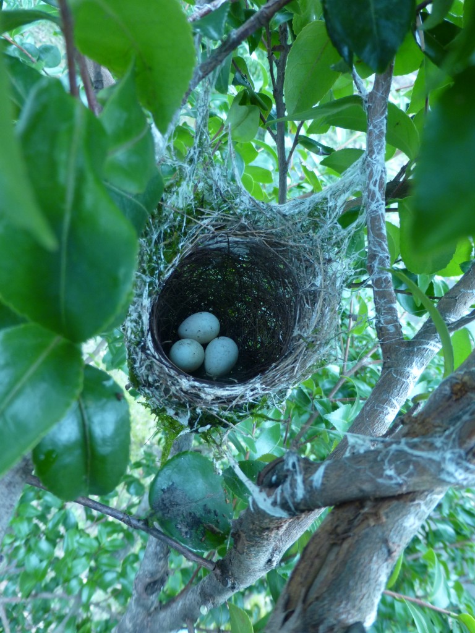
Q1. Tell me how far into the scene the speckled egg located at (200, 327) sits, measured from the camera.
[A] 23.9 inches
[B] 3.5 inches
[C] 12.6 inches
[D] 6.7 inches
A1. [C] 12.6 inches

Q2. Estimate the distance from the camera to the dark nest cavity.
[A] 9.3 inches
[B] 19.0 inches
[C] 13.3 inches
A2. [C] 13.3 inches

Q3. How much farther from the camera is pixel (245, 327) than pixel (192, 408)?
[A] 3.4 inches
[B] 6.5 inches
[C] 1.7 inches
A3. [A] 3.4 inches

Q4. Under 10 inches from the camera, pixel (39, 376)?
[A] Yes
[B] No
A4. [A] Yes

